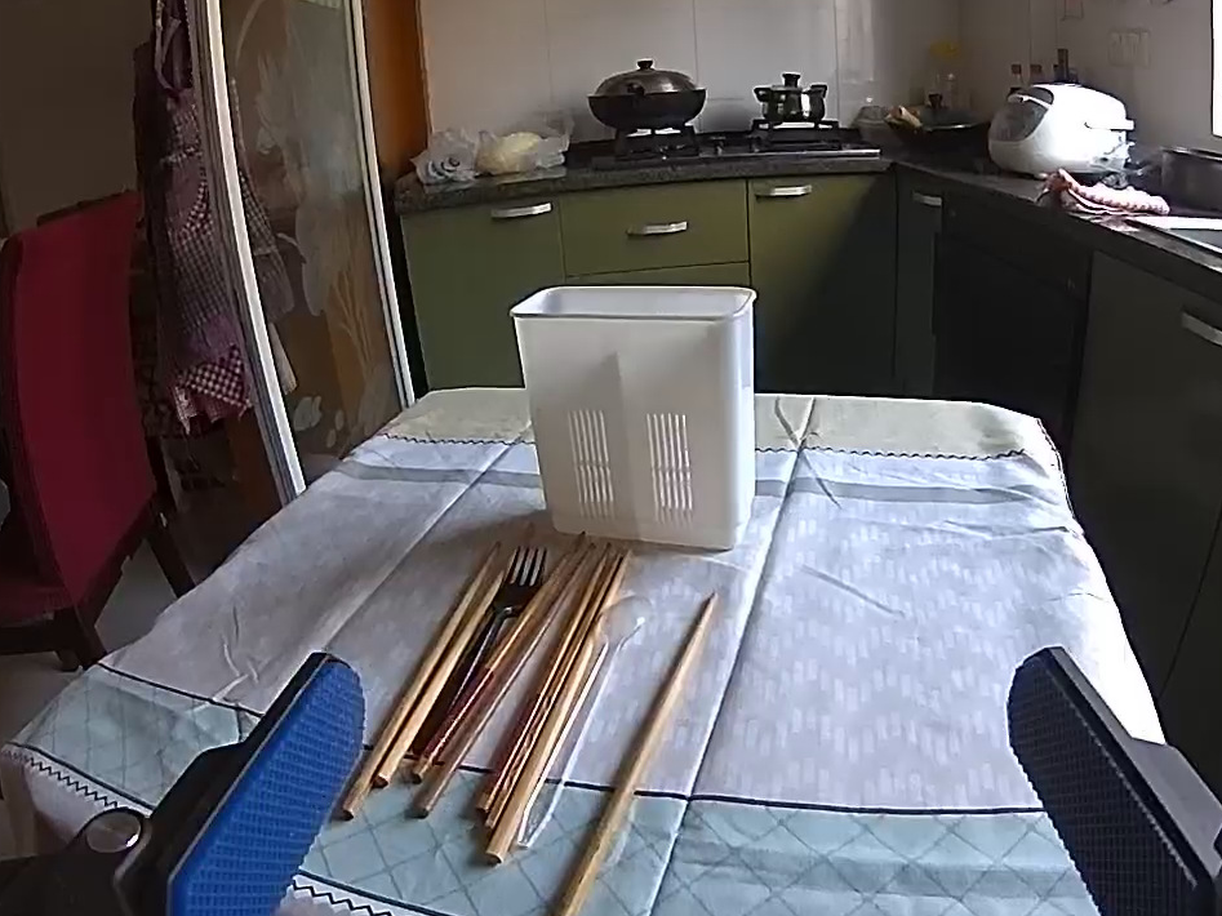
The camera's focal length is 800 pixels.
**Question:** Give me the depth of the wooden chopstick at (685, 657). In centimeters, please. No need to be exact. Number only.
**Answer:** 42

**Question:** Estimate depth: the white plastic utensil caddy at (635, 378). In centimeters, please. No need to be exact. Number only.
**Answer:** 47

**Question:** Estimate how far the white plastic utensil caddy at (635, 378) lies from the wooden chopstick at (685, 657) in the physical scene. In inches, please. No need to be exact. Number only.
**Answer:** 6

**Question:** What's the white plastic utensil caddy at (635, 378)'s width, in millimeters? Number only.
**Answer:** 143

